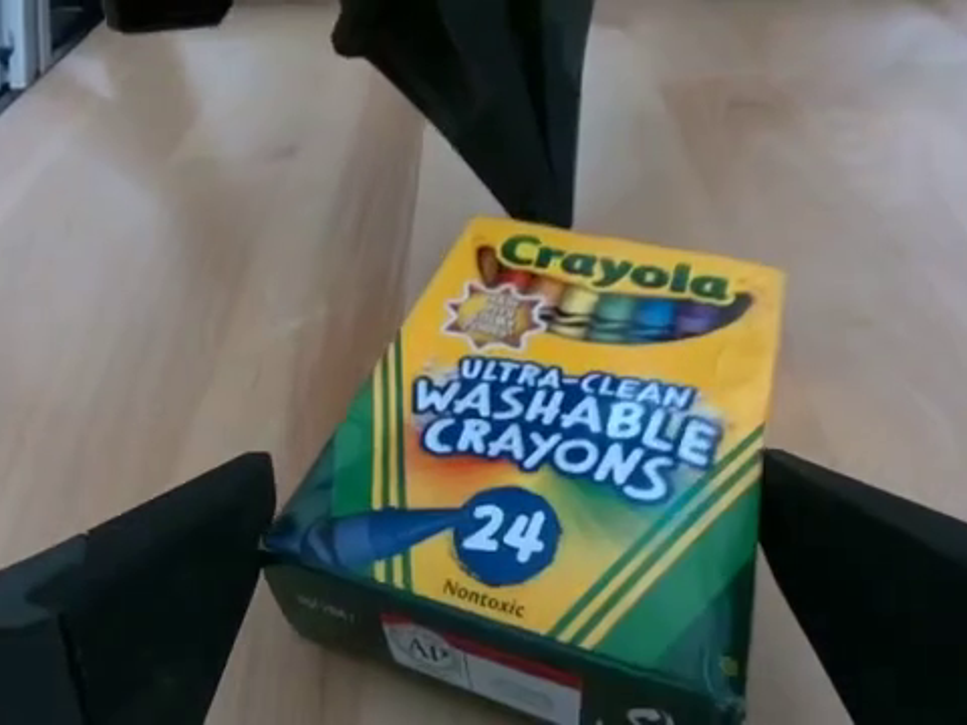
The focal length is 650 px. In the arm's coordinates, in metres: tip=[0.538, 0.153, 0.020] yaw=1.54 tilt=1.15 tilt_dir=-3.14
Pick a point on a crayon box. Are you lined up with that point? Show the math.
Crayon box: pixel (512, 536)
Where the gripper would land if lowered vertically: (510, 476)
Offset right in the image ~ -0.001 m
Offset up in the image ~ -0.015 m
Image right, in the arm's axes = (cos(yaw), sin(yaw)) = (cos(1.54), sin(1.54)) = (0.031, 1.000)
Image up, in the arm's axes = (-sin(yaw), cos(yaw)) = (-1.000, 0.031)
Move = offset right * image right + offset up * image up = -0.001 * (0.031, 1.000) + (-0.015) * (-1.000, 0.031) = (0.015, -0.001) m
Goal = tip + move = (0.538, 0.153) + (0.015, -0.001) = (0.553, 0.152) m
Distance to move = sqrt(0.015**2 + (-0.001)**2) = 0.015 m
Lined up (within 0.02 m)? 0.015 < 0.02, so yes
